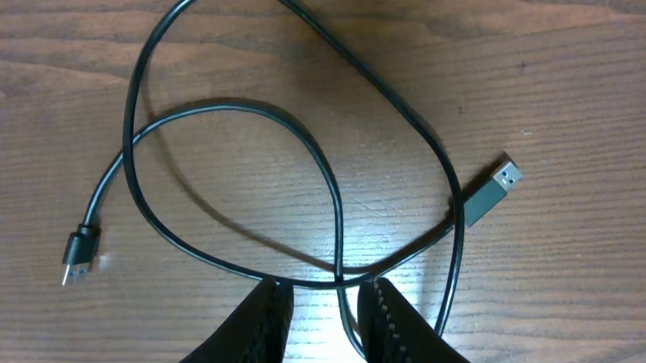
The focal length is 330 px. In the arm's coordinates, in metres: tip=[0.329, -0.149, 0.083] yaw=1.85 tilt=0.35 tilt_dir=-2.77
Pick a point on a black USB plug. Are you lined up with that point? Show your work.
Black USB plug: pixel (82, 247)
Going straight down, the gripper lands at: (329, 222)
Offset right in the image ≈ -0.147 m
Offset up in the image ≈ -0.018 m
Image right, in the arm's axes = (cos(yaw), sin(yaw)) = (cos(1.85), sin(1.85)) = (-0.276, 0.961)
Image up, in the arm's axes = (-sin(yaw), cos(yaw)) = (-0.961, -0.276)
Move = offset right × image right + offset up × image up = -0.147 × (-0.276, 0.961) + (-0.018) × (-0.961, -0.276) = (0.058, -0.136) m
Goal = tip + move = (0.329, -0.149) + (0.058, -0.136) = (0.387, -0.285) m
Distance to move = √(0.058² + (-0.136)²) = 0.148 m
Lined up (within 0.02 m)? 0.148 ≥ 0.02, so no
